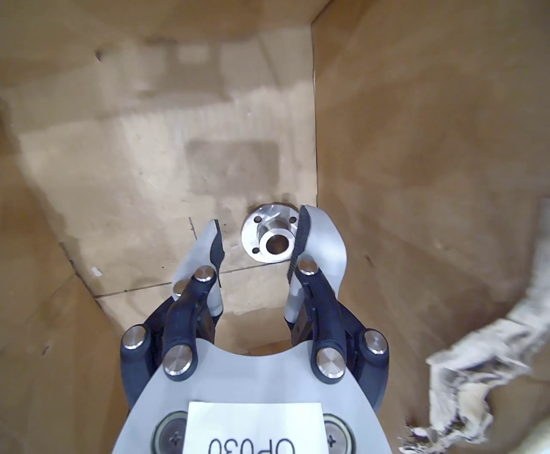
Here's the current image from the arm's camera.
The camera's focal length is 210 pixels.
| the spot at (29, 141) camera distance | 392 mm |
